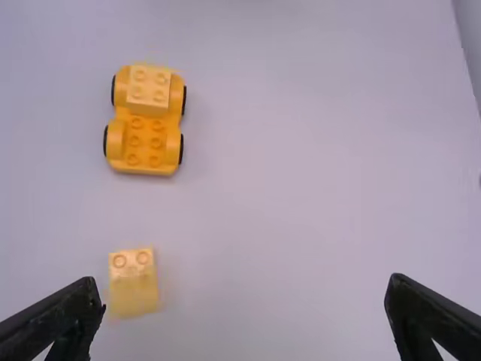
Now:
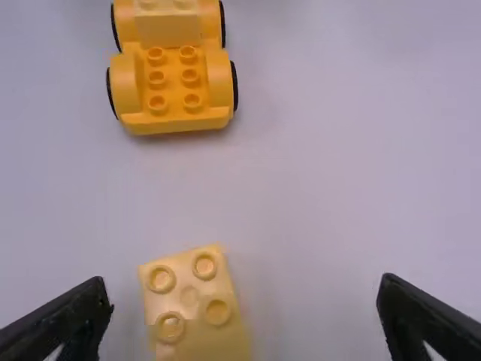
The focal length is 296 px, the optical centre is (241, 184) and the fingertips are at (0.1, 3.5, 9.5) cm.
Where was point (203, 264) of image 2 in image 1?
[142, 256]
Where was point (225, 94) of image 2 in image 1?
[174, 158]
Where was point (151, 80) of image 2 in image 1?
[131, 142]
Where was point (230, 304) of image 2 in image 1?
[152, 277]
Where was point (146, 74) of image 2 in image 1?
[129, 137]
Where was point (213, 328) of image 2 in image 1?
[141, 287]
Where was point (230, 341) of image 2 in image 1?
[149, 294]
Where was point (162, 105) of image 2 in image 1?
[135, 160]
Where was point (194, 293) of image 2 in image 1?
[134, 270]
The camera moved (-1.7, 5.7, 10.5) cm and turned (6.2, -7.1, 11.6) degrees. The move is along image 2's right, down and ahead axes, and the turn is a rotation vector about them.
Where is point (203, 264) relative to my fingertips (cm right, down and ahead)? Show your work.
In image 1: (142, 256)
Lens distortion: small
Corrected for the turn = (142, 256) rotated by (-6.2, 7.1, -11.6) degrees = (198, 303)
Parallax in y = 303 - 264 = 39 px
Pixels from centre = 303 - 184 = 119 px
Depth = (focal length · move down - pixels from centre · move ahead) / parallax = (296 · 5.7 - 119 · 10.5) / 39 = (1687.2 - 1249.5) / 39 = 437.7 / 39 = 11.2 cm
Right of the camera = (x - centre x) · depth / focal length = (203 - 241) · 11.2 / 296 = -1.4 cm
Down from the camera = (y - centre y) · depth / focal length = (264 - 184) · 11.2 / 296 = 3.0 cm
Offset = (right, down, depth) - fingertips = (-1.4, 3.0, 11.2) - (0.1, 3.5, 9.5) = (-1.5, -0.5, 1.7) cm
If I closed now, would that point be between the fingertips? no
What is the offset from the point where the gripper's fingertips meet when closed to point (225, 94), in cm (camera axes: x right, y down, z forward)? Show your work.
In image 1: (174, 158)
Lens distortion: small
Corrected for the turn = (174, 158) rotated by (-6.2, 7.1, -11.6) degrees = (211, 200)
Parallax in y = 200 - 94 = 106 px
Pixels from centre = 200 - 184 = 16 px
Depth = (focal length · move down - pixels from centre · move ahead) / parallax = (296 · 5.7 - 16 · 10.5) / 106 = (1687.2 - 168) / 106 = 1519.2 / 106 = 14.3 cm
Right of the camera = (x - centre x) · depth / focal length = (225 - 241) · 14.3 / 296 = -0.8 cm
Down from the camera = (y - centre y) · depth / focal length = (94 - 184) · 14.3 / 296 = -4.3 cm
Offset = (right, down, depth) - fingertips = (-0.8, -4.3, 14.3) - (0.1, 3.5, 9.5) = (-0.9, -7.8, 4.8) cm
If I closed now, would that point be between the fingertips? no
